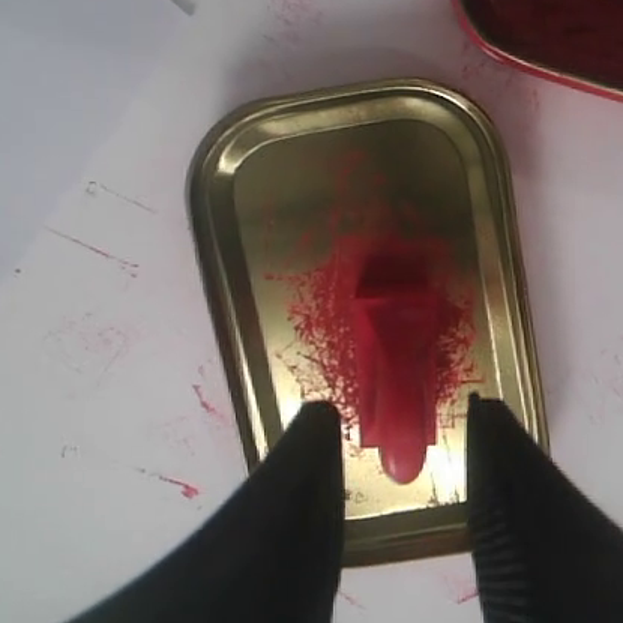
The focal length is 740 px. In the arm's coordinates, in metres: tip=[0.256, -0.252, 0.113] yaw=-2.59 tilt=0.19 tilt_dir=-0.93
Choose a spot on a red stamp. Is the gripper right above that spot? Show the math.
Red stamp: pixel (398, 364)
Spot straight below the gripper: (403, 339)
Gap right in the image ~ -0.001 m
Gap up in the image ~ -0.004 m
Image right, in the arm's axes = (cos(yaw), sin(yaw)) = (cos(-2.59), sin(-2.59)) = (-0.852, -0.524)
Image up, in the arm's axes = (-sin(yaw), cos(yaw)) = (0.524, -0.852)
Move = gap right * image right + gap up * image up = -0.001 * (-0.852, -0.524) + (-0.004) * (0.524, -0.852) = (-0.001, 0.004) m
Target = tip + move = (0.256, -0.252) + (-0.001, 0.004) = (0.255, -0.248) m
Length of the move = sqrt((-0.001)**2 + 0.004**2) = 0.004 m
Lined up (within 0.02 m)? 0.004 < 0.02, so yes
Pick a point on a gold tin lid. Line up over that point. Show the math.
Gold tin lid: pixel (215, 230)
Spot straight below the gripper: (403, 339)
Gap right in the image ~ -0.051 m
Gap up in the image ~ 0.024 m
Image right, in the arm's axes = (cos(yaw), sin(yaw)) = (cos(-2.59), sin(-2.59)) = (-0.852, -0.524)
Image up, in the arm's axes = (-sin(yaw), cos(yaw)) = (0.524, -0.852)
Move = gap right * image right + gap up * image up = -0.051 * (-0.852, -0.524) + 0.024 * (0.524, -0.852) = (0.056, 0.006) m
Target = tip + move = (0.256, -0.252) + (0.056, 0.006) = (0.312, -0.246) m
Length of the move = sqrt(0.056**2 + 0.006**2) = 0.056 m
Lined up before the move (within 0.02 m)? 0.056 >= 0.02, so no
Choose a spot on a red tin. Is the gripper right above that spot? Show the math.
Red tin: pixel (620, 3)
Spot straight below the gripper: (403, 339)
Gap right in the image ~ 0.053 m
Gap up in the image ~ 0.082 m
Image right, in the arm's axes = (cos(yaw), sin(yaw)) = (cos(-2.59), sin(-2.59)) = (-0.852, -0.524)
Image up, in the arm's axes = (-sin(yaw), cos(yaw)) = (0.524, -0.852)
Move = gap right * image right + gap up * image up = 0.053 * (-0.852, -0.524) + 0.082 * (0.524, -0.852) = (-0.002, -0.098) m
Target = tip + move = (0.256, -0.252) + (-0.002, -0.098) = (0.254, -0.350) m
Length of the move = sqrt((-0.002)**2 + (-0.098)**2) = 0.098 m
Lined up (within 0.02 m)? 0.098 >= 0.02, so no
